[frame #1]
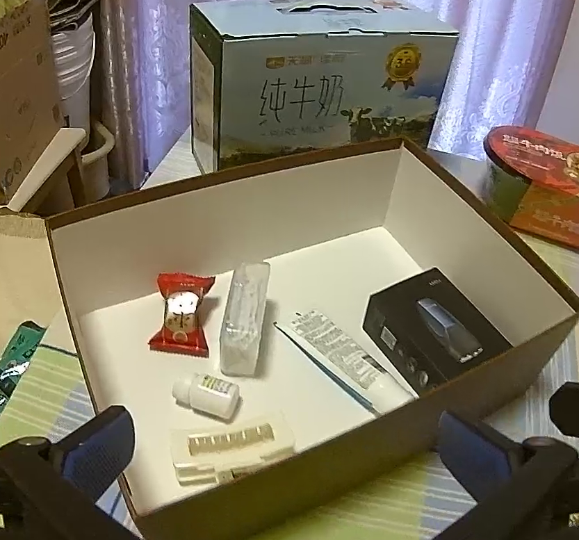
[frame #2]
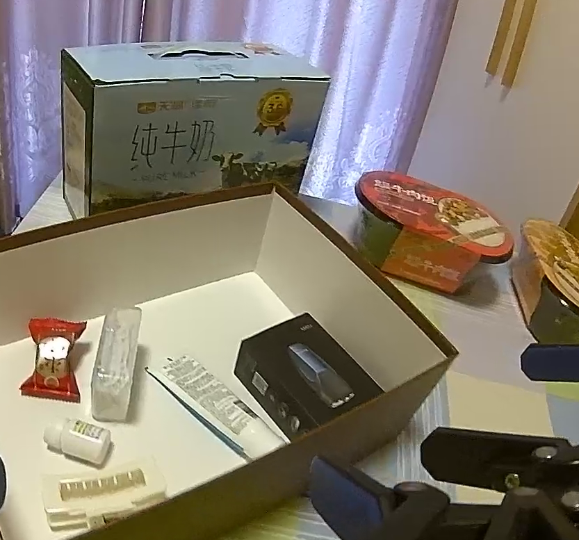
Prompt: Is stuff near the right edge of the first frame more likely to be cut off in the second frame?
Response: no

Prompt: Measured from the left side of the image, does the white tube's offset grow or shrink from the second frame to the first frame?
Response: grow

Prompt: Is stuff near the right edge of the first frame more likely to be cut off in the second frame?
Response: no

